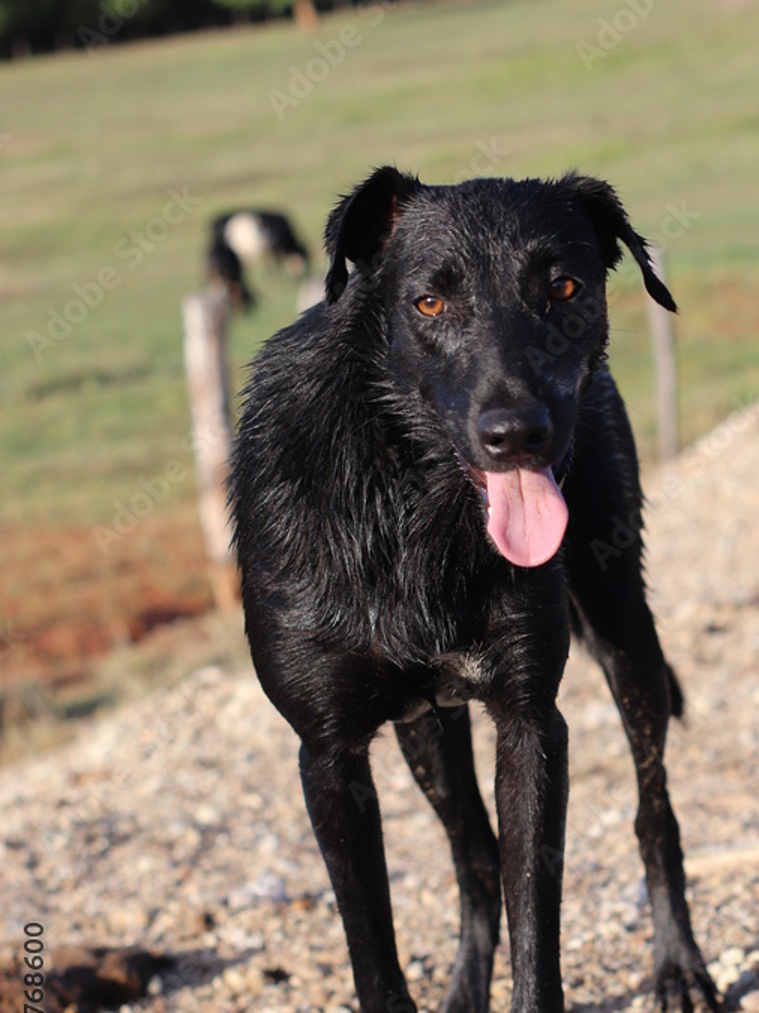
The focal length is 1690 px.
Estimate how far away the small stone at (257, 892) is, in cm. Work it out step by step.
Endpoints: (227, 900), (287, 892)
Physical span ≈ 18.4 cm
Span in the image = √((287 - 227)² + (900 - 892)²) = 61 px
Distance from the camera = focal length × physical span / span in the image = 1690 × 18.4 / 61 = 509.8 cm
